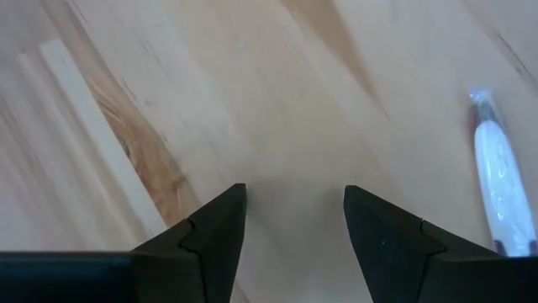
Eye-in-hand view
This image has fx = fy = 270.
Next target the wrapped toothbrush: what gripper-frame move gets the fingertips there? Right by 89 millimeters, up by 2 millimeters and forward by 7 millimeters.
